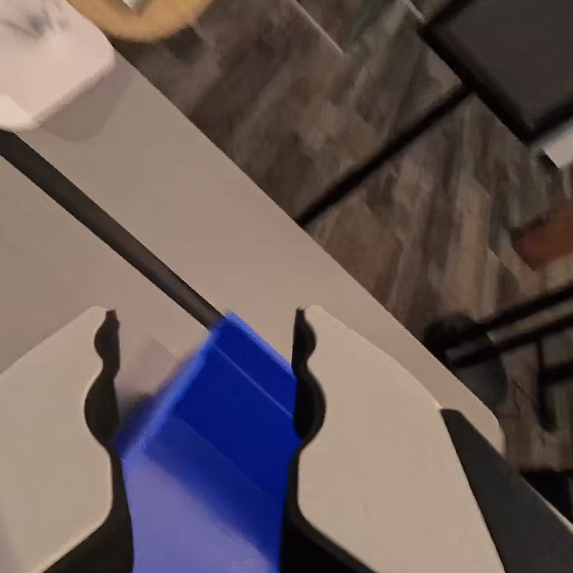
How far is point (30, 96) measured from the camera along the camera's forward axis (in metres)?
0.38

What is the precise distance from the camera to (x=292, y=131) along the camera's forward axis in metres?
2.04

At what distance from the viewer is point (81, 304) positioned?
330mm

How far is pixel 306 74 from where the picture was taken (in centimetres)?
232.9

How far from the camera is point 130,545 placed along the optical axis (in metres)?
0.07

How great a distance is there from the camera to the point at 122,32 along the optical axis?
0.28 m
